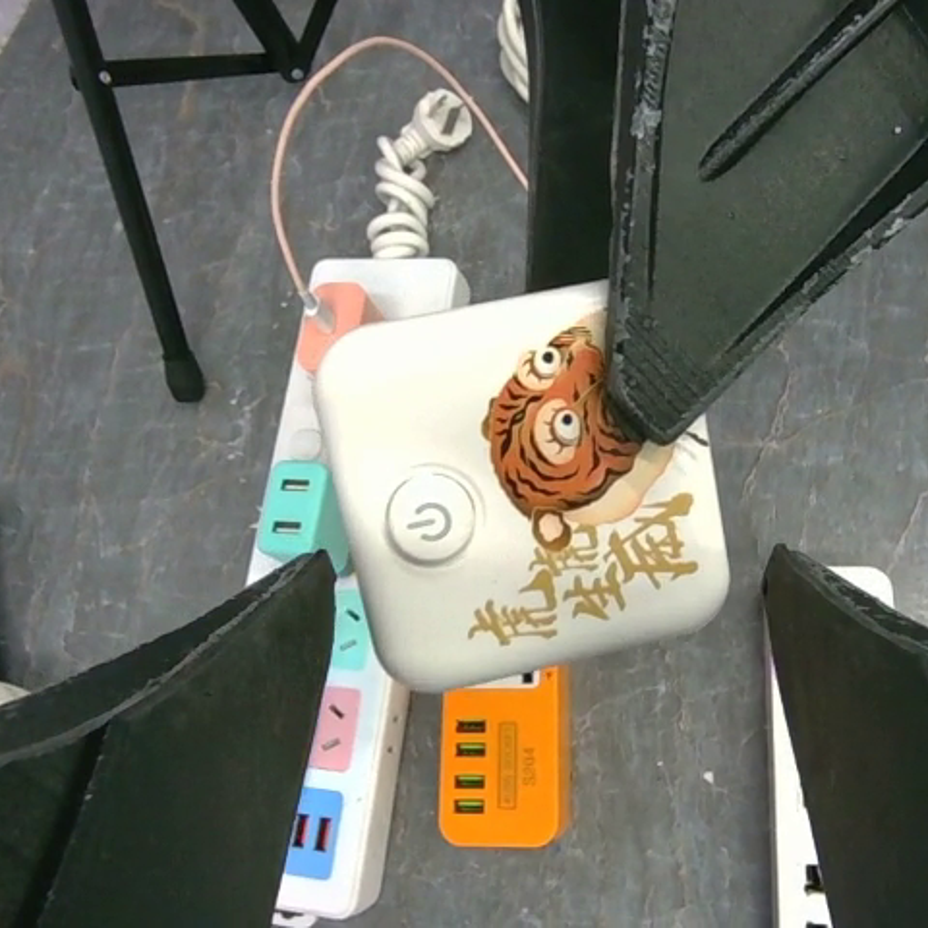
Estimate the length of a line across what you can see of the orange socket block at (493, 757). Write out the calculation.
Real size ≈ 5.3 cm
Edge pixels: (441, 757), (571, 757)
Size in the image = 571 - 441 = 130 px
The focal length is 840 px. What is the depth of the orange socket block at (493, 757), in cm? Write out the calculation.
Depth = focal length * real size / size in the image = 840 * 5.3 / 130 = 34.2 cm
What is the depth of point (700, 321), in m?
0.117
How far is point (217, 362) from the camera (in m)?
0.459
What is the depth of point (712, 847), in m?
0.344
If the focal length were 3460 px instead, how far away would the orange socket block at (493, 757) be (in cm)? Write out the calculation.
Depth = focal length * real size / size in the image = 3460 * 5.3 / 130 = 141.1 cm
